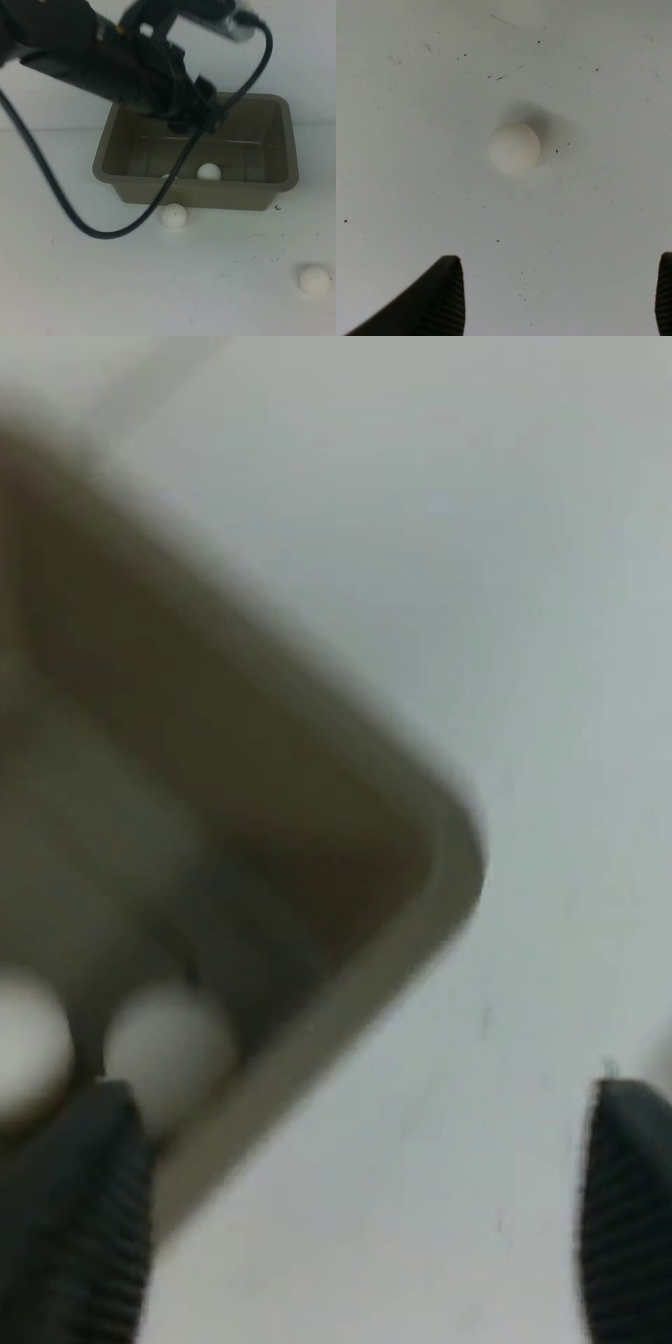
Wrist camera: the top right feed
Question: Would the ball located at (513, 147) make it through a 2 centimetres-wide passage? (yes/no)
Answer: no

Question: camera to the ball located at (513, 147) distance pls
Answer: 13.5 inches

